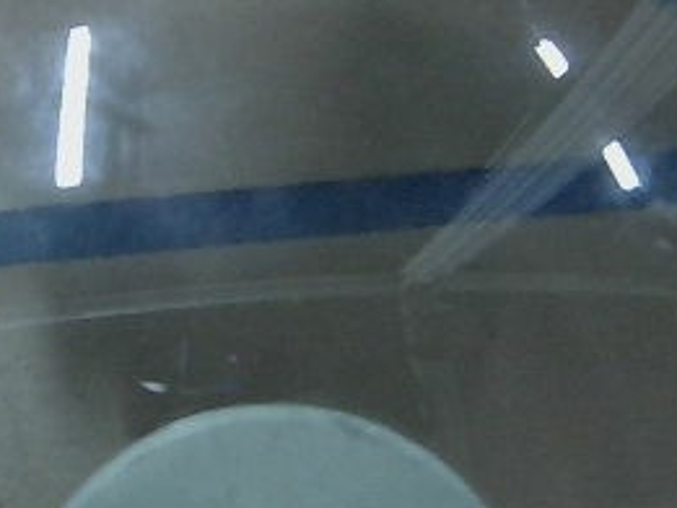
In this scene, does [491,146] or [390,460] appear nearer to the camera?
[390,460]

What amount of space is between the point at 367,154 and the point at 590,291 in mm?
48

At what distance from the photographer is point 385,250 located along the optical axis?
22.3 cm

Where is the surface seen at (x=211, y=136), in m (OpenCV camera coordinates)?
(-0.023, -0.021, 0.217)

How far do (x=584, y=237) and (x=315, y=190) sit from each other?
0.050 metres

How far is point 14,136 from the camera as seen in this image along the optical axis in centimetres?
21.2

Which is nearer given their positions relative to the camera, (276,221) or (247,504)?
(247,504)

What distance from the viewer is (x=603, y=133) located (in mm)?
226

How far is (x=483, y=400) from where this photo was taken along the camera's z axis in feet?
0.744

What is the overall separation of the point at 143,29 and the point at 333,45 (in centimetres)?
3.4

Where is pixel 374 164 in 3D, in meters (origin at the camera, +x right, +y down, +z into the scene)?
(0.006, -0.016, 0.221)

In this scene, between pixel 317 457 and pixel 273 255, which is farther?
pixel 273 255

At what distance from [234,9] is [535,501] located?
10.6 centimetres

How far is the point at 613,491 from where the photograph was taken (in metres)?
0.231

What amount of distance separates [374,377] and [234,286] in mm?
31

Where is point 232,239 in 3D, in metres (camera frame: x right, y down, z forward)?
(-0.019, -0.003, 0.219)

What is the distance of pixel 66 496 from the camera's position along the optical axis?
218mm

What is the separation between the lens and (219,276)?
0.219 meters

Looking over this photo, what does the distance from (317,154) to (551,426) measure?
0.066 meters

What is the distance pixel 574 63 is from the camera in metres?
0.223

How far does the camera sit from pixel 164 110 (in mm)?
215
